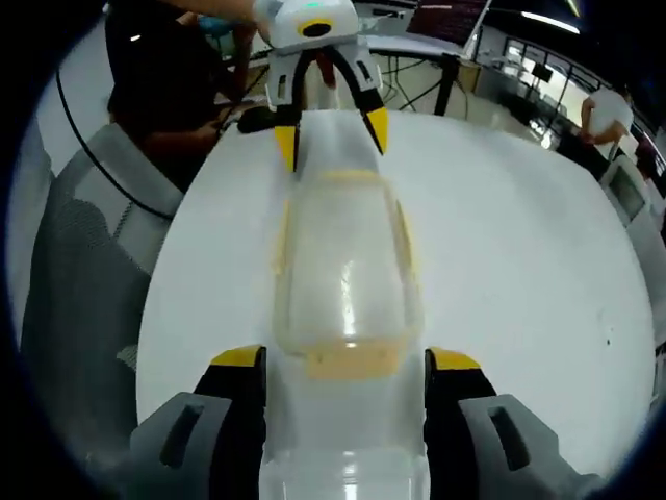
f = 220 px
(1) Say the depth of the surface at (194, 291). (in cm) Tell me briefly.
Solution: 17.0 centimetres from the camera.
(2) Say the depth of the surface at (411, 321). (in cm) Tell me briefly.
Solution: 15.7 centimetres from the camera.
(3) Say the depth of the surface at (383, 329). (in cm) Tell me briefly.
Solution: 15.4 centimetres from the camera.
(4) Say the depth of the surface at (285, 83). (in cm) Tell me briefly.
Solution: 15.7 centimetres from the camera.
(5) Say the depth of the surface at (490, 222). (in cm) Tell me briefly.
Solution: 21.0 centimetres from the camera.
(6) Say the depth of the surface at (195, 186). (in cm) Tell me briefly.
Solution: 25.1 centimetres from the camera.
(7) If I drew a straight line from the surface at (285, 83) to the surface at (194, 291), how long would it be in cm? Tell me briefly.
Solution: Estimated: 21.3 centimetres.
